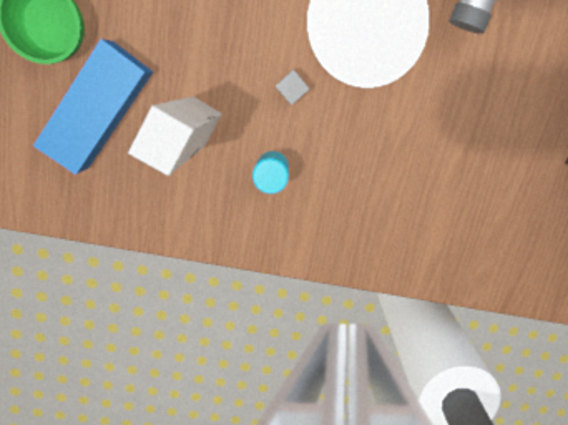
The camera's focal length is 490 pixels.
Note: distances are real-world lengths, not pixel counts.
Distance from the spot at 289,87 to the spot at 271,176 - 0.077 m
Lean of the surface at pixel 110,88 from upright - 90°
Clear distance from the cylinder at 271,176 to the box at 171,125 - 0.047 m
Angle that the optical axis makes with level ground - 74°
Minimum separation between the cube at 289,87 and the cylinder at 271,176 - 0.044 m
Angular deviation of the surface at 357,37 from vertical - 90°
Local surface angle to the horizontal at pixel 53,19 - 0°
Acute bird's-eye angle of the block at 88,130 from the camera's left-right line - 53°
